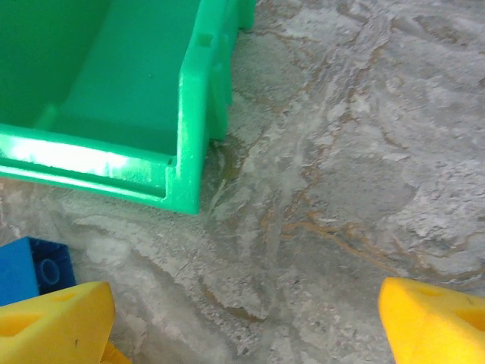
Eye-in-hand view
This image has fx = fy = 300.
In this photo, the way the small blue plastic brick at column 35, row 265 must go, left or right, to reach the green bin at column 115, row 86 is right.
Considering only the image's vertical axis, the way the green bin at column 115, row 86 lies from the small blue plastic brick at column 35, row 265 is up.
